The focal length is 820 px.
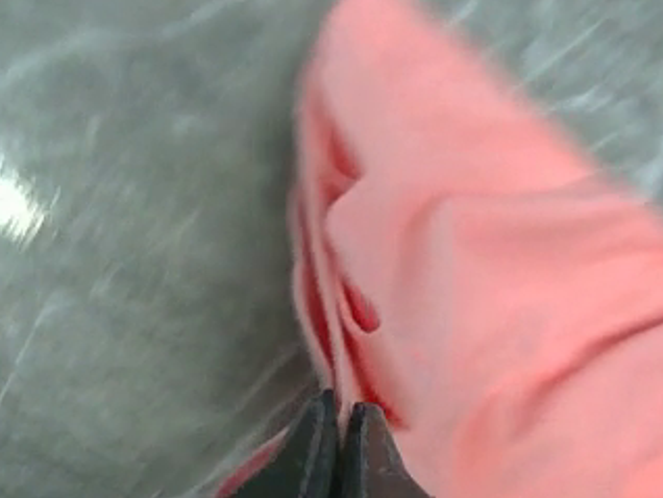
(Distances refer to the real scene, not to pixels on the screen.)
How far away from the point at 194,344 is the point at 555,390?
14.7 centimetres

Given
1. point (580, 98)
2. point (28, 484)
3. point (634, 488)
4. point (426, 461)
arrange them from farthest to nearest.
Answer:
1. point (580, 98)
2. point (634, 488)
3. point (426, 461)
4. point (28, 484)

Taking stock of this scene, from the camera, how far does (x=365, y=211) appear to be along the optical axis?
29.0 centimetres

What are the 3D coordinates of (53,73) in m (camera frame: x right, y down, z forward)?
(-0.089, -0.055, 0.272)

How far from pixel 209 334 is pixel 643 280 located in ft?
0.618

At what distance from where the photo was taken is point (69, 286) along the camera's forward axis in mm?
270

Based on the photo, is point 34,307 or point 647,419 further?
point 647,419

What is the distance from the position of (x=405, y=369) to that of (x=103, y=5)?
159 mm

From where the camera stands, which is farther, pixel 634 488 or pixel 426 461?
pixel 634 488

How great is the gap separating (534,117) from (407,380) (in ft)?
0.402

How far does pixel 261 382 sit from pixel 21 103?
0.121 metres

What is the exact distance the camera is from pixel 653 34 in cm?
38.3

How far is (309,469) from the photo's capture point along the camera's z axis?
4.11 inches

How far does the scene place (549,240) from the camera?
1.073 feet

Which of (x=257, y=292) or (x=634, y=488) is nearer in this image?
(x=257, y=292)

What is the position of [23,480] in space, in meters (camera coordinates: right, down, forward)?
(-0.098, 0.074, 0.260)

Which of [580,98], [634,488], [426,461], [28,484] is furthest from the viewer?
[580,98]

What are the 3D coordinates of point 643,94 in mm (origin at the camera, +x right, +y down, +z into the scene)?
(145, -72, 378)

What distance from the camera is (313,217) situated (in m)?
0.288

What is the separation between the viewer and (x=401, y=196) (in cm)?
29.9

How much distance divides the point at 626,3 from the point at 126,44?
0.750 feet

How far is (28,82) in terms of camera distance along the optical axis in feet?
0.882

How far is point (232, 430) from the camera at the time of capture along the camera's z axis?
288 mm
